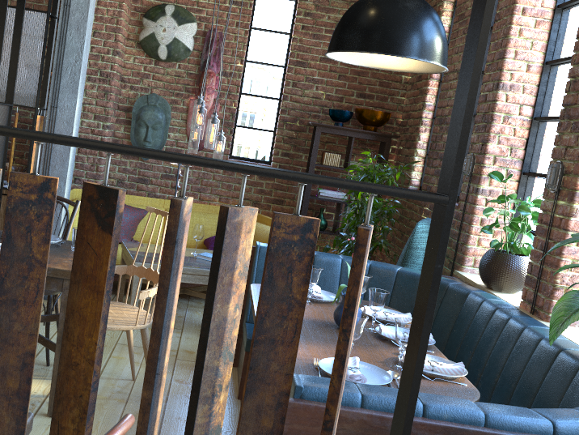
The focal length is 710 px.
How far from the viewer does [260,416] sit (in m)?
0.92

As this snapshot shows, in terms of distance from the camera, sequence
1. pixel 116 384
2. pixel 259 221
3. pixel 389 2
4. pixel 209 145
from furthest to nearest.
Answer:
pixel 259 221
pixel 209 145
pixel 116 384
pixel 389 2

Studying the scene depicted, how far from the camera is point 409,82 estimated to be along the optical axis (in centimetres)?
680

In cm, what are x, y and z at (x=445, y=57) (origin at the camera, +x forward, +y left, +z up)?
(304, -64, 66)

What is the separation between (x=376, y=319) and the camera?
141 inches

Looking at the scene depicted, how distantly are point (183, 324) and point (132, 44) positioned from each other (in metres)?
2.81

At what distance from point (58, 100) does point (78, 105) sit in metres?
0.16

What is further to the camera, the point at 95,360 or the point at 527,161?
the point at 527,161

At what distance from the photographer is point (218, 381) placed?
0.92m

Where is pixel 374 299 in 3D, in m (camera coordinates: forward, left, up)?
(3.32, -0.39, -0.37)

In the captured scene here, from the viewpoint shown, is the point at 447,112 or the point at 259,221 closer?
the point at 447,112

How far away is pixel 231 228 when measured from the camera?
2.88ft

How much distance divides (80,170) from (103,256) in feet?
18.8

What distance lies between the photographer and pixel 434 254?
91 centimetres

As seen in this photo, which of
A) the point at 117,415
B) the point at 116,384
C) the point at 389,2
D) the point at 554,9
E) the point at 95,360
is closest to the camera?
the point at 95,360

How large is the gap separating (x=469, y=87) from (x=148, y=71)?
6067 millimetres

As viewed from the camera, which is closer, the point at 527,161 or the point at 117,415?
the point at 117,415

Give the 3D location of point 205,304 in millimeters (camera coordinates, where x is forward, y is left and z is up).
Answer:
(885, 105, -108)

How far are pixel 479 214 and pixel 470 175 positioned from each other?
0.27 meters

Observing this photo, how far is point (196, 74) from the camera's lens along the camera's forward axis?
665 cm

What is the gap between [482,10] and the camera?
0.88 meters

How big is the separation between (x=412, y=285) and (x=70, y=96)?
110 inches

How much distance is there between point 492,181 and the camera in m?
4.63
